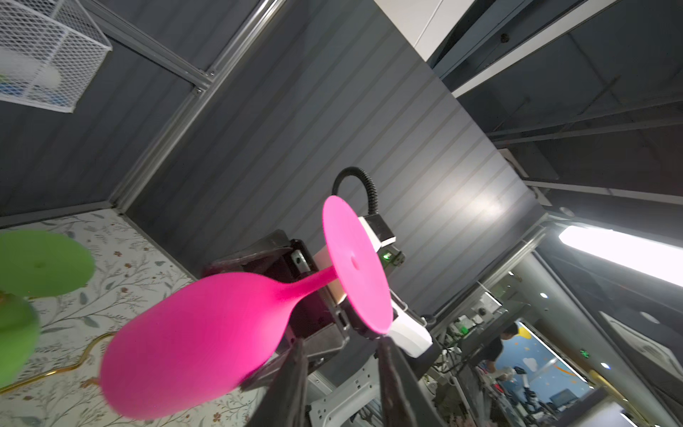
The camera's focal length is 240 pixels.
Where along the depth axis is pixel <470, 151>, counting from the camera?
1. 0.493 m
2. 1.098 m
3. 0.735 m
3
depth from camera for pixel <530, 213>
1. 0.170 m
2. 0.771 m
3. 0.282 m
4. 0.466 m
2
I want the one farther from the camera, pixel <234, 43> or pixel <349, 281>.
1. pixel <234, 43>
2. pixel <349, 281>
1
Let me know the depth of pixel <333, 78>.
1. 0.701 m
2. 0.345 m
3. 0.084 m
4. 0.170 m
1
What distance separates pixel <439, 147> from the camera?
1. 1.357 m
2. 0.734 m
2
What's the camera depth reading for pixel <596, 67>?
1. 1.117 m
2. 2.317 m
2
